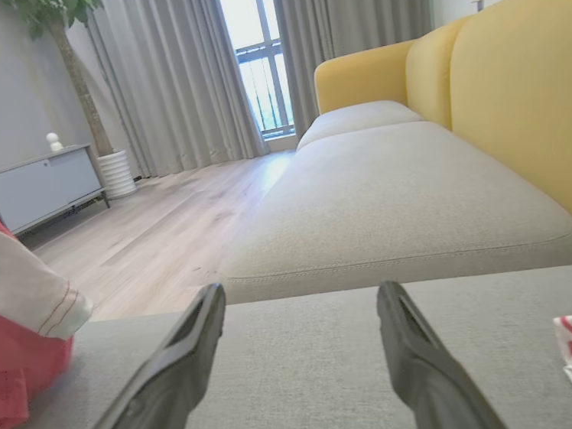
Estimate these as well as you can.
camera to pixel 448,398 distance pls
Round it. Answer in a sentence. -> Pixel 448,398 appears at a camera distance of 7 cm.
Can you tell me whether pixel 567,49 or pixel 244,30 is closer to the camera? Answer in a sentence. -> Comparing how far pixel 567,49 and pixel 244,30 are from the camera, the nearer is pixel 567,49.
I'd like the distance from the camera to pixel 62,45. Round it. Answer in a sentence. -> In this image, the depth of pixel 62,45 is roughly 307 cm.
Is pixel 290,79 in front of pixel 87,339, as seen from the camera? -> no
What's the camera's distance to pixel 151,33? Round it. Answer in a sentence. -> From where the picture was taken, pixel 151,33 is about 358 cm away.
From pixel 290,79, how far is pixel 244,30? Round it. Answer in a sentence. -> The distance from pixel 290,79 to pixel 244,30 is 61 cm.
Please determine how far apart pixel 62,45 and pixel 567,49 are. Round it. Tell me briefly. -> Straight-line distance, pixel 62,45 to pixel 567,49: 343 cm.
